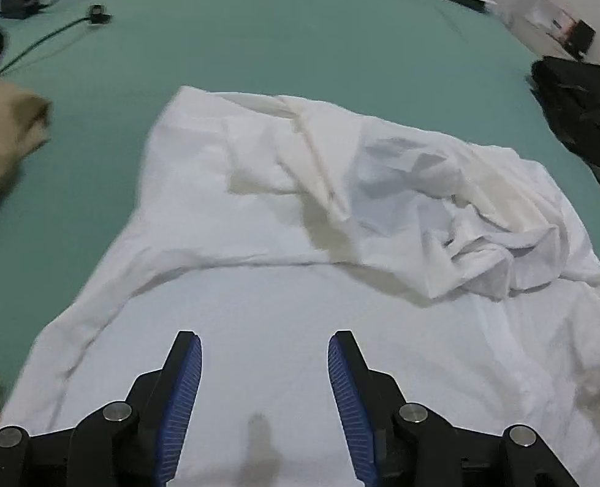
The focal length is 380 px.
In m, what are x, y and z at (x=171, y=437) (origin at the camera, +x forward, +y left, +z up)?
(0.073, 0.028, -0.044)

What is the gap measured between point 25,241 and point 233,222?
14.6 cm

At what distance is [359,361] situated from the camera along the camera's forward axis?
0.10 meters

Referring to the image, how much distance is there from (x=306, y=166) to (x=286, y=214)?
0.04 metres

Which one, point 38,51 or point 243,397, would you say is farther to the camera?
point 38,51

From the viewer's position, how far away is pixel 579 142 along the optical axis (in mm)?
534

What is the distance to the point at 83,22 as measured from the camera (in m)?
0.39

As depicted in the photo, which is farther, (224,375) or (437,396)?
(437,396)

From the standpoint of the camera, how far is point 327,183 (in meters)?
0.26

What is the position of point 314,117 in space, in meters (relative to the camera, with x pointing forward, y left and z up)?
(0.288, -0.013, 0.099)

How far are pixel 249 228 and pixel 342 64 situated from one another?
1.030 ft

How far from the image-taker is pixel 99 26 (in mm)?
387

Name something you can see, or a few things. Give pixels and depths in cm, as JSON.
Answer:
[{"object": "large white garment", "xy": [282, 270], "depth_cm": 24.0}]

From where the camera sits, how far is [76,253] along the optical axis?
0.694ft

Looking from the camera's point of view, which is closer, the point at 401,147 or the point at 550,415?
the point at 550,415

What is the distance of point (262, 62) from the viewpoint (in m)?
0.40

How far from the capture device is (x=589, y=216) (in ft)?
1.41

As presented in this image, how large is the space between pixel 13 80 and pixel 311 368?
406mm
